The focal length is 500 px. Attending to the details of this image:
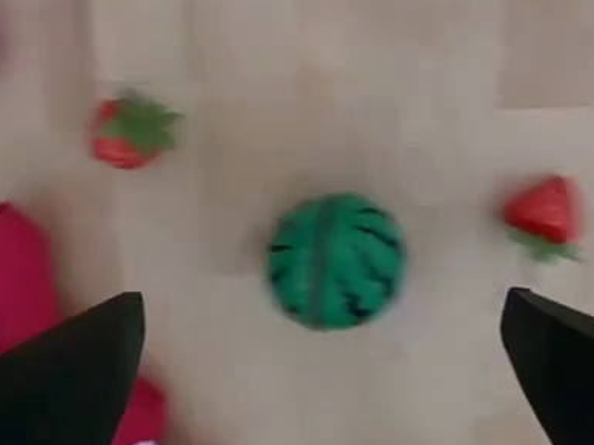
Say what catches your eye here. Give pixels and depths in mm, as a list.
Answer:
- green striped ball (335, 260): 202 mm
- strawberry (544, 210): 228 mm

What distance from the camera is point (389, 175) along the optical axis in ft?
0.804

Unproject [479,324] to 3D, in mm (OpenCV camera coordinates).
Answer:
(96, 54, 265)

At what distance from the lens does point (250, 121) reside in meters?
0.238

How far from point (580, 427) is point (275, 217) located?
17.9 cm

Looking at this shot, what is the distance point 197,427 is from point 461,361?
0.151 metres

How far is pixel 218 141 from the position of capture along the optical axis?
24.0 centimetres

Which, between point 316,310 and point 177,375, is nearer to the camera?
point 316,310

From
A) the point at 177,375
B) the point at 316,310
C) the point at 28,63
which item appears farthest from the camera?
the point at 177,375

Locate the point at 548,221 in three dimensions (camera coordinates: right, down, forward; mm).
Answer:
(113, 0, 229)

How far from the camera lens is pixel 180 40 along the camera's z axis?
228mm

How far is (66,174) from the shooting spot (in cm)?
24.3

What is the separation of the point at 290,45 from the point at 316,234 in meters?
0.091

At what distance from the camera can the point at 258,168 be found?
24.3 cm

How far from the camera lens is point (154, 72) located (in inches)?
9.12

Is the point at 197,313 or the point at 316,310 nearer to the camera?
the point at 316,310

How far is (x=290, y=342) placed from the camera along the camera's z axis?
26.7 centimetres
